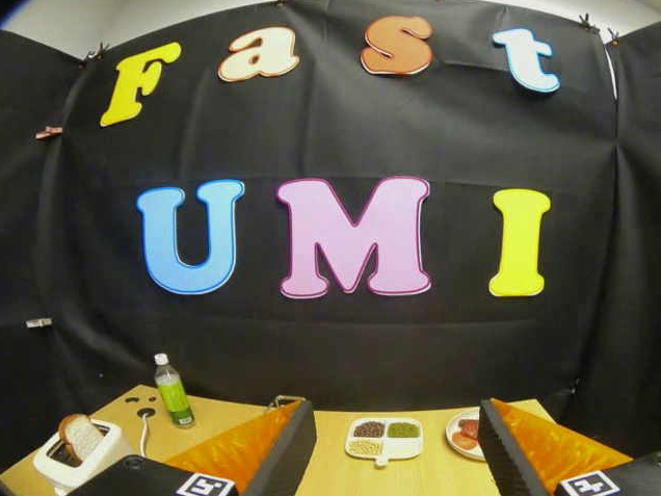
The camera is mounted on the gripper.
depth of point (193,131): 0.830 meters
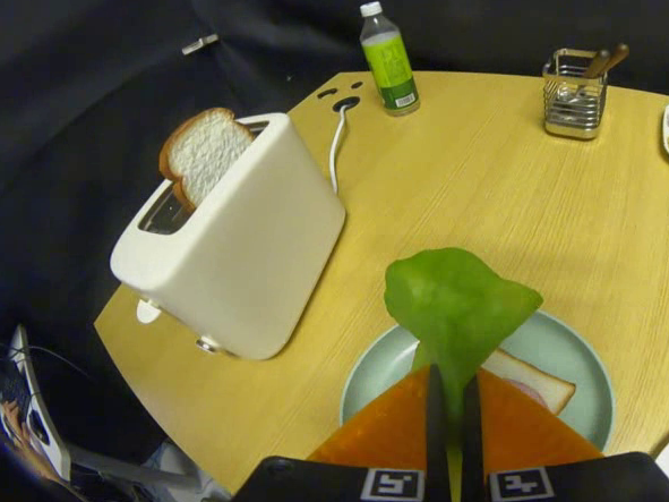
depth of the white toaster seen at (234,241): 0.283 meters
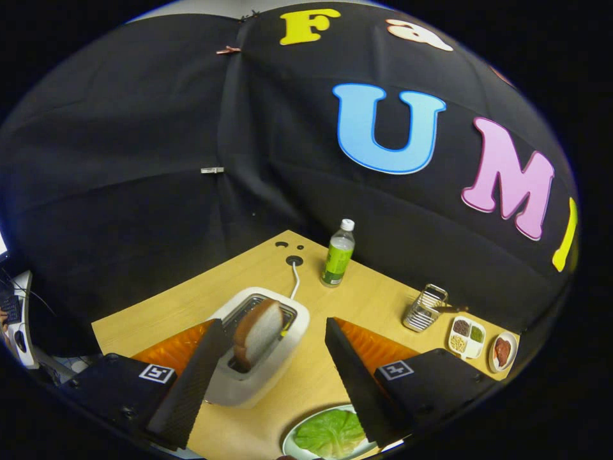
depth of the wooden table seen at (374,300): 0.522 meters
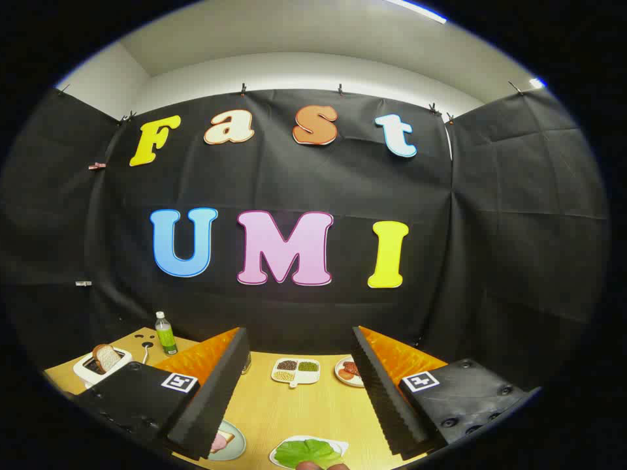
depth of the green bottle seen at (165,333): 0.535 meters
